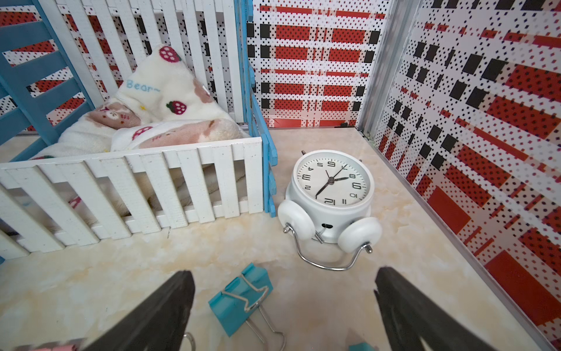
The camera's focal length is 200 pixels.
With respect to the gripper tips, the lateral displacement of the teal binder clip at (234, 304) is 4 centimeters left.
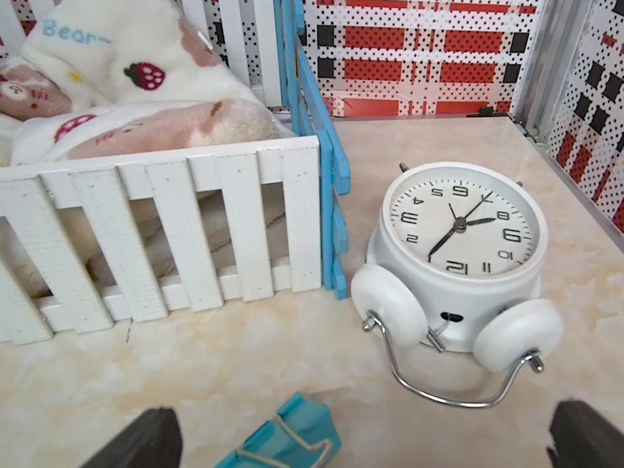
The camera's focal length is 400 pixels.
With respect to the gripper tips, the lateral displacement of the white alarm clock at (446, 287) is 4 centimeters right.
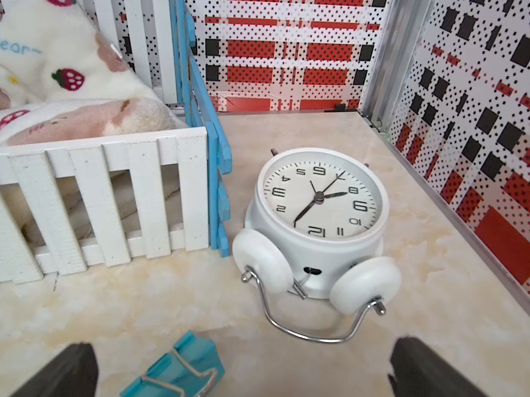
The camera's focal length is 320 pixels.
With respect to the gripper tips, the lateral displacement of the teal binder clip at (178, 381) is 3 centimeters left.
